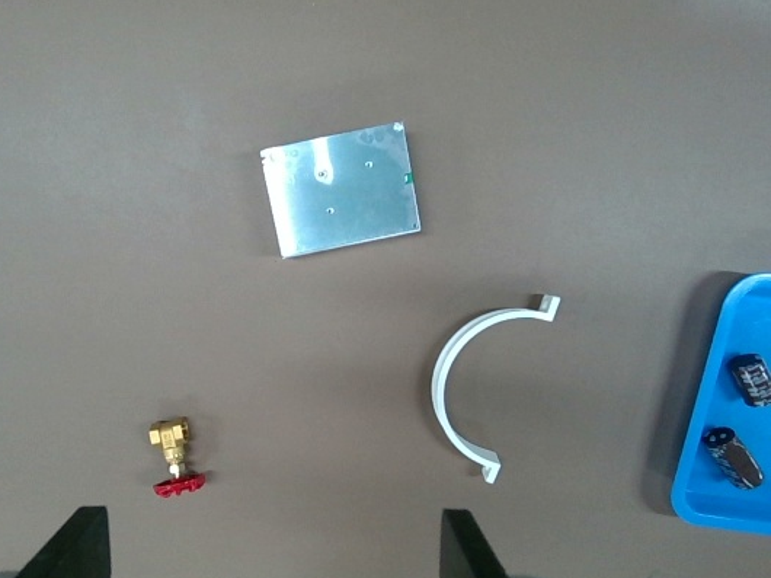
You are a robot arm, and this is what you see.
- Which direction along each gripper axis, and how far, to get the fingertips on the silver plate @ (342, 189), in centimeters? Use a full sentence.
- Relative to the jaws and in their own frame, the silver plate is 3.9 centimeters right, 15.4 centimeters up and 36.0 centimeters forward.
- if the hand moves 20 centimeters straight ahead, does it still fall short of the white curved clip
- Yep
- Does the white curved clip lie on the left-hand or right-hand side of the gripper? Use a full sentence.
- Aligning the TCP with the white curved clip requires a shift to the right.
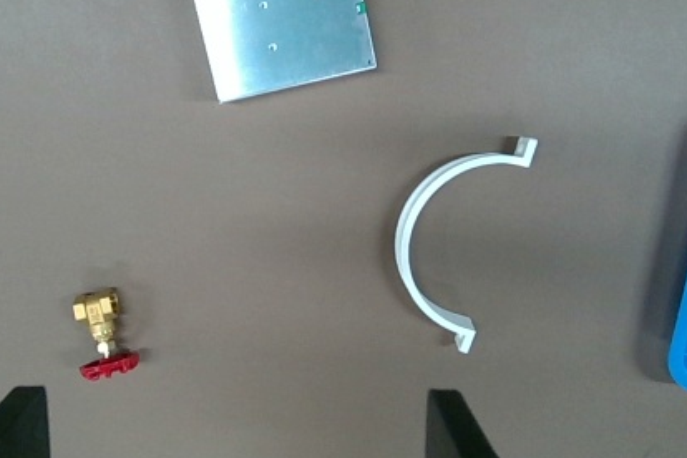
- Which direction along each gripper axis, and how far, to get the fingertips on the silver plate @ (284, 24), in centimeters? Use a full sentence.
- Relative to the jaws and in their own frame, the silver plate is 1.5 centimeters right, 15.6 centimeters up and 35.8 centimeters forward.
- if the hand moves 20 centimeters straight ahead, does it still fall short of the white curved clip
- Yep
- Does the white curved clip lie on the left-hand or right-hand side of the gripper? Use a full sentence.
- Aligning the TCP with the white curved clip requires a shift to the right.
